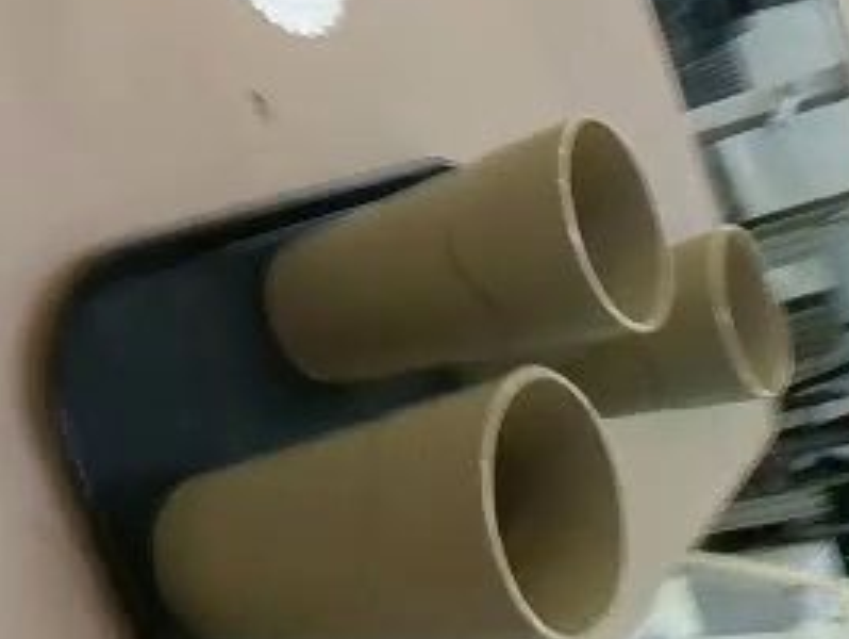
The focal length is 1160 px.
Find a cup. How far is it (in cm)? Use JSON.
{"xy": [451, 522], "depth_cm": 32.4}
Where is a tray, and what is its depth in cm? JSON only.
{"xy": [170, 378], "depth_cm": 42.2}
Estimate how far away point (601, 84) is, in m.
0.885
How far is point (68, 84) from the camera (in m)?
0.407
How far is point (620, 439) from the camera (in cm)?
77.3
